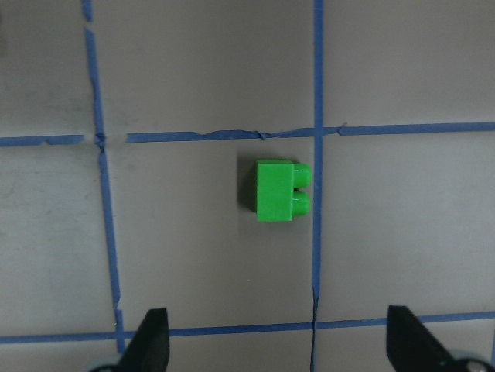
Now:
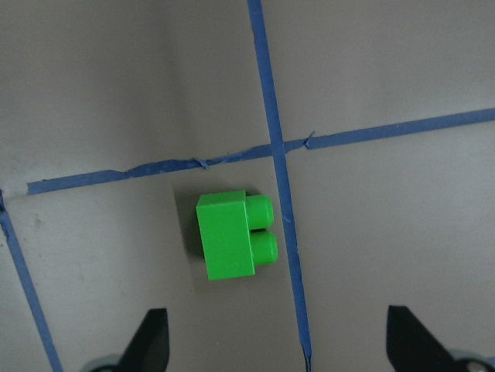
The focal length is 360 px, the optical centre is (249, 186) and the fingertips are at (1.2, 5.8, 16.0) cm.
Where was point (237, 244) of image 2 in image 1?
[283, 196]
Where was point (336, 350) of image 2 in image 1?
[338, 295]
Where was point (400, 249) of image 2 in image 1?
[395, 219]
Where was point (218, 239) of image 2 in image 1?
[269, 190]
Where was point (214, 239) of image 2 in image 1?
[267, 189]
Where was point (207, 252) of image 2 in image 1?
[260, 198]
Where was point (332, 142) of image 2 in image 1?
[358, 132]
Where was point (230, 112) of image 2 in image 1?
[289, 101]
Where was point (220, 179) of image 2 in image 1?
[273, 149]
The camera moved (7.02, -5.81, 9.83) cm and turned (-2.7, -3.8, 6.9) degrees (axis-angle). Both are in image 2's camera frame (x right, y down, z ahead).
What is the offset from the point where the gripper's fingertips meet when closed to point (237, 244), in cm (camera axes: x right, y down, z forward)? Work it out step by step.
Same point in image 1: (283, 196)
Lens distortion: small
With the camera's turn undone = (283, 196) rotated by (2.7, 3.8, -6.9) degrees = (307, 173)
Shift in y = 173 - 244 = -71 px
Pixels from centre = 173 - 186 = -13 px
Depth = (focal length * move down - pixels from centre * move ahead) / shift = (360 * (-5.81) - (-13) * 9.83) / (-71) = (-2091.6 - (-127.79)) / (-71) = -1963.81 / (-71) = 27.7 cm
Right of the camera = (x - centre x) * depth / focal length = (237 - 249) * 27.7 / 360 = -0.9 cm
Down from the camera = (y - centre y) * depth / focal length = (244 - 186) * 27.7 / 360 = 4.5 cm
From the fingertips = (right, down, depth) - fingertips = (-0.9, 4.5, 27.7) - (1.2, 5.8, 16.0) = (-2.1, -1.3, 11.7) cm
Would closing now pinch that exact spot? no
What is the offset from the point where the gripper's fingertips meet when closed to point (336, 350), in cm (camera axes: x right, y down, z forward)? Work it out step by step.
Same point in image 1: (338, 295)
Lens distortion: small
With the camera's turn undone = (338, 295) rotated by (2.7, 3.8, -6.9) degrees = (374, 266)
Shift in y = 266 - 350 = -84 px
Pixels from centre = 266 - 186 = 80 px
Depth = (focal length * move down - pixels from centre * move ahead) / shift = (360 * (-5.81) - 80 * 9.83) / (-84) = (-2091.6 - 786.4) / (-84) = -2878 / (-84) = 34.3 cm
Right of the camera = (x - centre x) * depth / focal length = (336 - 249) * 34.3 / 360 = 8.3 cm
Down from the camera = (y - centre y) * depth / focal length = (350 - 186) * 34.3 / 360 = 15.6 cm
From the fingertips = (right, down, depth) - fingertips = (8.3, 15.6, 34.3) - (1.2, 5.8, 16.0) = (7.1, 9.8, 18.3) cm
Would closing now pinch that exact spot? no
